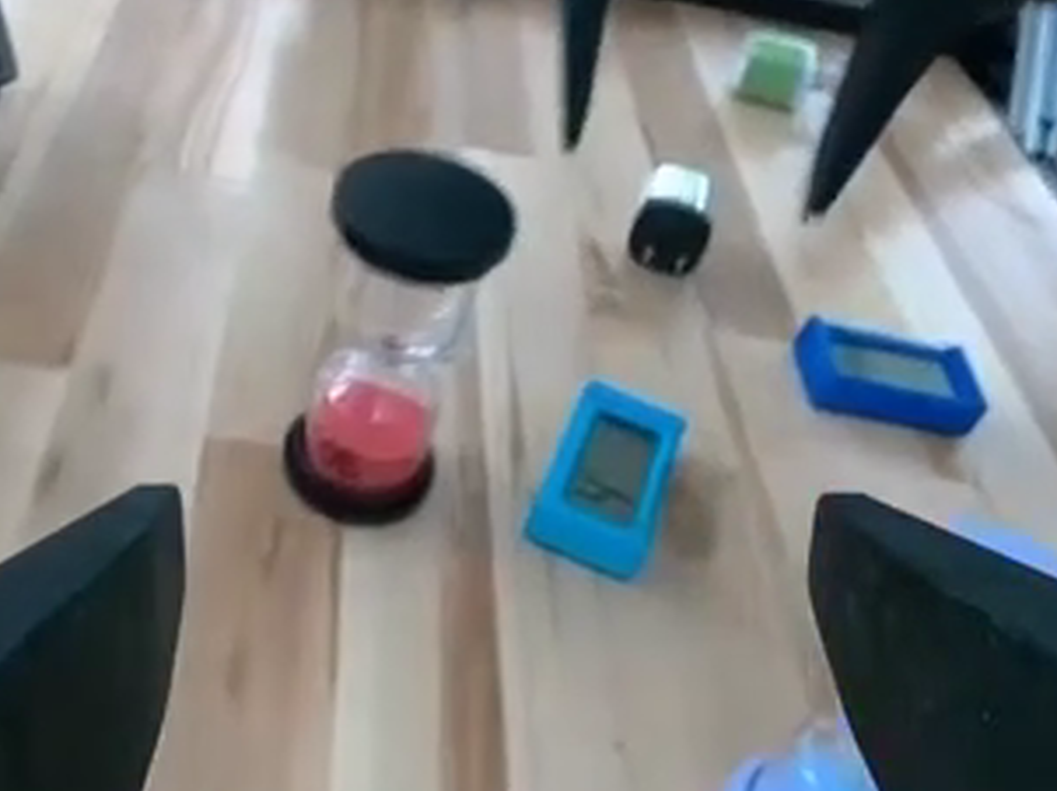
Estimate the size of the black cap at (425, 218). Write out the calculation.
Physical size ≈ 4.6 cm
Edge pixels: (334, 218), (512, 218)
Apparent size = 512 - 334 = 178 px
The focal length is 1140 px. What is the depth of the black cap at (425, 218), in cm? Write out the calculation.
Depth = focal length · physical size / apparent size = 1140 · 4.6 / 178 = 29.5 cm
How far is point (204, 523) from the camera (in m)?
0.321
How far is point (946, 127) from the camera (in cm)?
62.2
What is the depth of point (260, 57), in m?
0.525
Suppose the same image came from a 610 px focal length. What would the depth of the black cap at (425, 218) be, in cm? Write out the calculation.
Depth = focal length · physical size / apparent size = 610 · 4.6 / 178 = 15.8 cm
